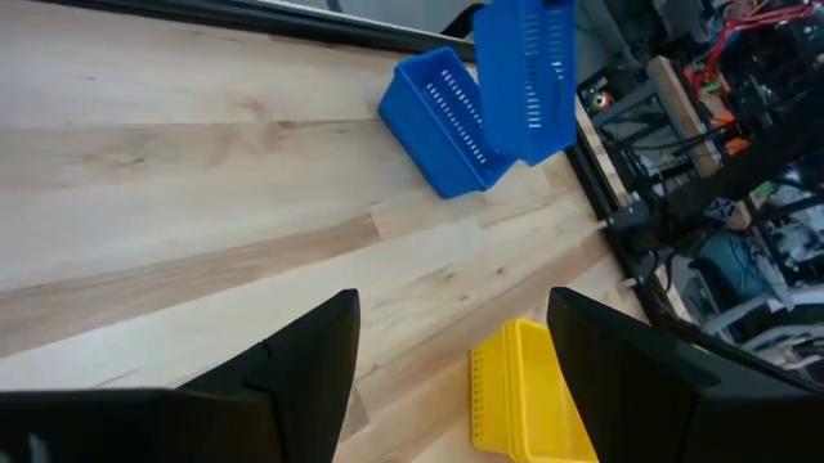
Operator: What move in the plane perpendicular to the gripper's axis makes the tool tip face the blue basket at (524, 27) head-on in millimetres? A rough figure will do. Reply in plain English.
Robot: Go 79 mm right and 100 mm up.
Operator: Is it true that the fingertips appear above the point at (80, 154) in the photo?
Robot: No.
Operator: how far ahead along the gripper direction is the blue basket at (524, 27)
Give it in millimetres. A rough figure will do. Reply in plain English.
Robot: 285 mm ahead.
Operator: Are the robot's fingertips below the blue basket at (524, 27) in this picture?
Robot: Yes.
